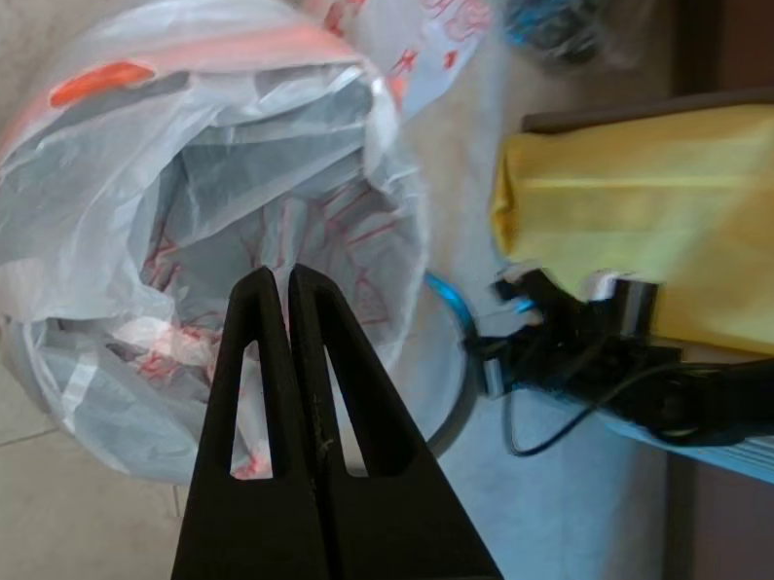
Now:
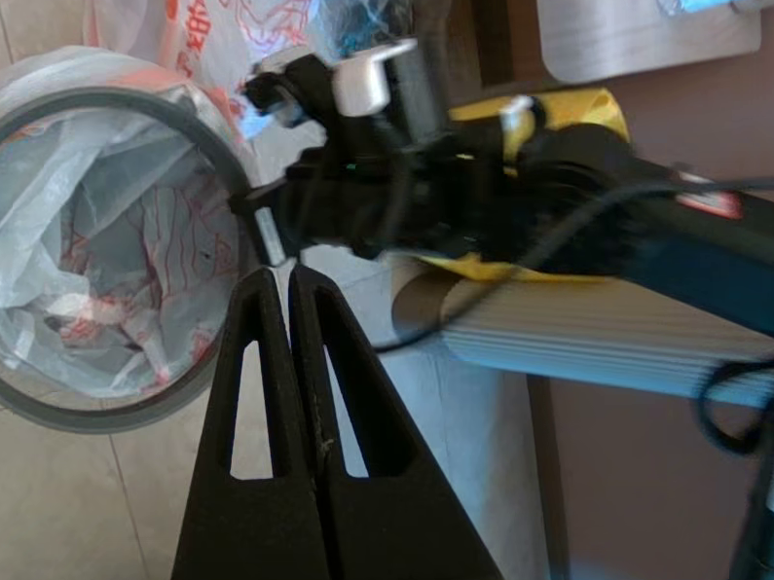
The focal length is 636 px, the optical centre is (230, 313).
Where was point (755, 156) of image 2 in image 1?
out of view
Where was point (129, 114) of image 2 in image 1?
[267, 82]
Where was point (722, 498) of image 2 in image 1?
out of view
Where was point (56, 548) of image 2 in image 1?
out of view
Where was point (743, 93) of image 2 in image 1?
out of view
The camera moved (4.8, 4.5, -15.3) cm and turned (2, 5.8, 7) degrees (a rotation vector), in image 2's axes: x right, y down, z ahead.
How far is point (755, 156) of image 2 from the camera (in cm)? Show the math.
In image 1: out of view, so can't triangulate
Depth ≈ 84.5 cm
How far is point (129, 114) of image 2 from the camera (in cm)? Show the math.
In image 1: (267, 82)
Lens distortion: small
Corrected for the turn = (267, 82) rotated by (-2, -5.8, -7) degrees = (176, 108)
Parallax in x = 176 − 129 = 47 px
Pixels from centre = 176 − 230 = -54 px
Depth = (focal length × move right − pixels from centre × move ahead) / parallax = (636 × 4.8 − (-54) × (-15.3)) / 47 = (3052.8 − 826.2) / 47 = 2226.6 / 47 = 47.4 cm
